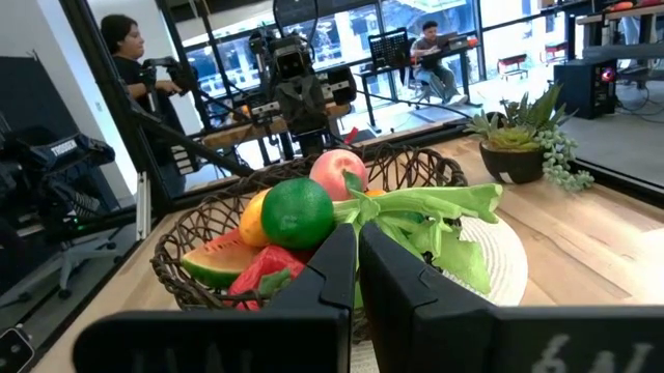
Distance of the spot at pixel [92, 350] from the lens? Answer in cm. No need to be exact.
4 cm
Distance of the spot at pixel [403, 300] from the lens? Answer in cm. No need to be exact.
6 cm
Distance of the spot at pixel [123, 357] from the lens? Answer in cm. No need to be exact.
4 cm
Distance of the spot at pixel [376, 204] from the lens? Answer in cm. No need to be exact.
28 cm
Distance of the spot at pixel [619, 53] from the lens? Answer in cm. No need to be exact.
294 cm
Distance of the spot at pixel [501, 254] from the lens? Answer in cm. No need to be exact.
36 cm
